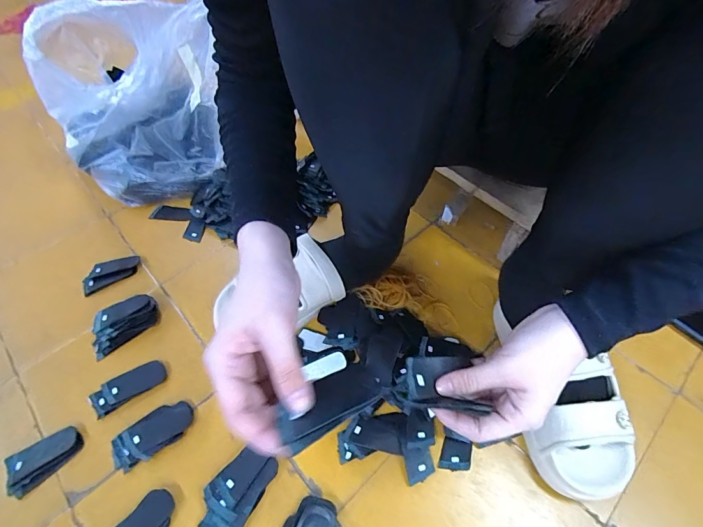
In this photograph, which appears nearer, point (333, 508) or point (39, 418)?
point (333, 508)

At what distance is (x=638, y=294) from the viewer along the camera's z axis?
26.1 cm

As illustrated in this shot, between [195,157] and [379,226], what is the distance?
0.433 meters

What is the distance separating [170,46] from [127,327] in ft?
1.419

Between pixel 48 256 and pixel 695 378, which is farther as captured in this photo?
pixel 48 256

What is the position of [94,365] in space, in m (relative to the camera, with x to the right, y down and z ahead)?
(-0.338, 0.135, 0.486)

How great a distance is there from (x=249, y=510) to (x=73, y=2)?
696mm

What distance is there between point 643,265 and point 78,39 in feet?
3.176

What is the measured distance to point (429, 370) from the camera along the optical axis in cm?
30.5

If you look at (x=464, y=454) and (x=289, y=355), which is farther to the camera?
(x=464, y=454)

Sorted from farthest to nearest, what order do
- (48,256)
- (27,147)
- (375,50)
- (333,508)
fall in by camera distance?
(27,147) > (48,256) > (333,508) > (375,50)

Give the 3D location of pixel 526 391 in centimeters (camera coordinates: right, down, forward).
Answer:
(13.2, 9.6, 27.7)

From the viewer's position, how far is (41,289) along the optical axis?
1.826 feet

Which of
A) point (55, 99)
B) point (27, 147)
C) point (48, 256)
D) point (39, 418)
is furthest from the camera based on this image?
point (27, 147)

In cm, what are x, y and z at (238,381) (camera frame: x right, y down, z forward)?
(-7.1, 7.5, 23.3)

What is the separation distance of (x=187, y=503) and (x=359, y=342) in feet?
0.838

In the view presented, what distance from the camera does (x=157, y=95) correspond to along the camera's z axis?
599 mm

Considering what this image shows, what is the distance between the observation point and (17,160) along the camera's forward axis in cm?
75.6

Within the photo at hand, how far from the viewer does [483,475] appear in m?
0.411

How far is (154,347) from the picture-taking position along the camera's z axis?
1.638 ft

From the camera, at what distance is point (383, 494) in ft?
1.307

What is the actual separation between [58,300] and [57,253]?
3.64 inches

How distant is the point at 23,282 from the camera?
560 millimetres
